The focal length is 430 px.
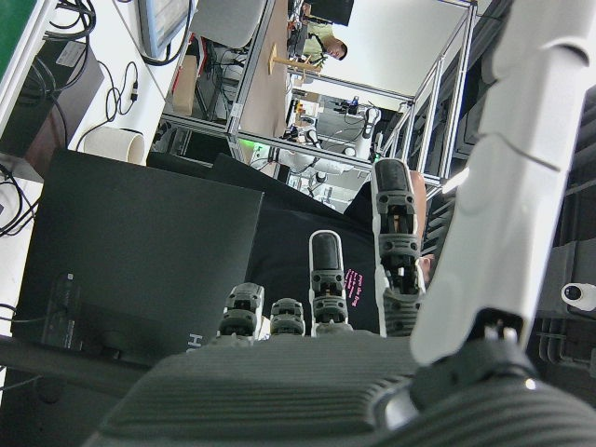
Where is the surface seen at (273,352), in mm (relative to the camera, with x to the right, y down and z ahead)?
(-6, 27, 93)

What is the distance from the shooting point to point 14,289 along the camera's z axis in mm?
749

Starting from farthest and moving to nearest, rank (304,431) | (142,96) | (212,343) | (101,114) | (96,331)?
(142,96), (101,114), (96,331), (212,343), (304,431)

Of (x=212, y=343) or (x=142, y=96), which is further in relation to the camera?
(x=142, y=96)

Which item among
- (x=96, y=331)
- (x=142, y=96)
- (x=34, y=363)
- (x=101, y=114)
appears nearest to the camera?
(x=34, y=363)

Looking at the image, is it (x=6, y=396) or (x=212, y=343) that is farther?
(x=6, y=396)

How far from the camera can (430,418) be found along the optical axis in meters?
0.066

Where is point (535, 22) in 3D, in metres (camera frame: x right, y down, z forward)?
(0.047, -0.041, 0.086)

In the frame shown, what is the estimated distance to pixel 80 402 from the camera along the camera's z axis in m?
0.640

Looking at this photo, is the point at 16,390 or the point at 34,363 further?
the point at 16,390

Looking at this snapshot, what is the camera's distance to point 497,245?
0.079 metres

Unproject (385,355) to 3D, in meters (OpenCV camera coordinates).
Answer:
(0.018, 0.027, 0.091)

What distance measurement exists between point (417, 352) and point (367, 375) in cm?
1.2

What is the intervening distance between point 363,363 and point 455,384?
0.020 metres

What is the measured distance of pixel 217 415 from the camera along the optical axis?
7.4 centimetres

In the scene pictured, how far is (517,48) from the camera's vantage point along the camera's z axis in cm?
8.8

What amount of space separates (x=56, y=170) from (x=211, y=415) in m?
0.650

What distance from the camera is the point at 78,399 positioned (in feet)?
2.098

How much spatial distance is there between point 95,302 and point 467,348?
63.9cm

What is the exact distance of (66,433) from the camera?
2.088 feet

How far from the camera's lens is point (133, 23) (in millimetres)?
964
